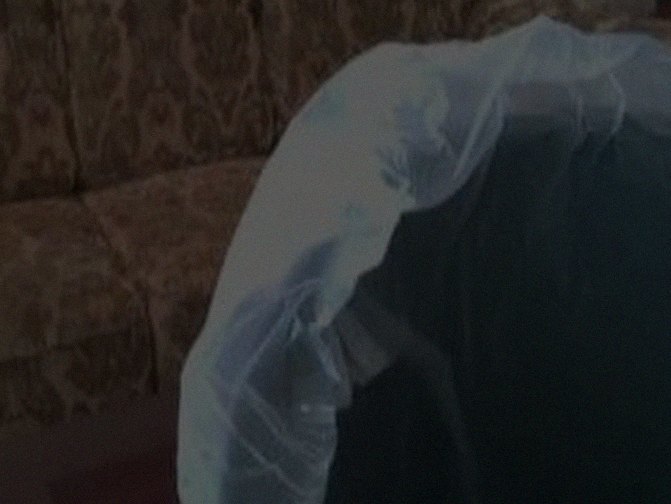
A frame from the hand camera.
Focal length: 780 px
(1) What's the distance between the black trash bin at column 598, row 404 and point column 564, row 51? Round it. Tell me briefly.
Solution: About 10cm, straight-line.
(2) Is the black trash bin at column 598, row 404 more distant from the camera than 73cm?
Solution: No
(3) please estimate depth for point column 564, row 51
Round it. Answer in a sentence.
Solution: I'd estimate 29cm.
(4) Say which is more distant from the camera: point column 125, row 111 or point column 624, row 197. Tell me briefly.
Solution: Probably point column 125, row 111.
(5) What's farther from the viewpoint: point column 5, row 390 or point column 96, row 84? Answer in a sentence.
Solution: Point column 96, row 84 is the more distant one.
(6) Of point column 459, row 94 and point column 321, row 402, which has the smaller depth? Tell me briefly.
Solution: Point column 321, row 402, by the look of it.
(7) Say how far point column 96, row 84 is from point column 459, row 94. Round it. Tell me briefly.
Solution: Close to 168cm.
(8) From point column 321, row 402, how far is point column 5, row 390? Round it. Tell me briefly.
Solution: Around 117cm, point to point.
